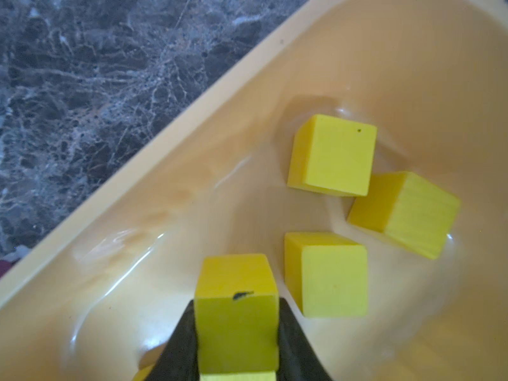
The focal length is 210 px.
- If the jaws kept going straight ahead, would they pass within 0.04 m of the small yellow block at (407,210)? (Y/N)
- N
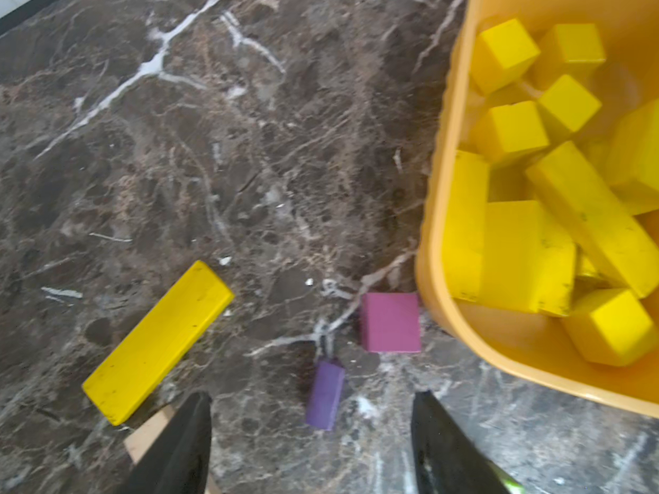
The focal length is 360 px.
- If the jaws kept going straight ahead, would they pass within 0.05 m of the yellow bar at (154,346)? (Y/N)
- N
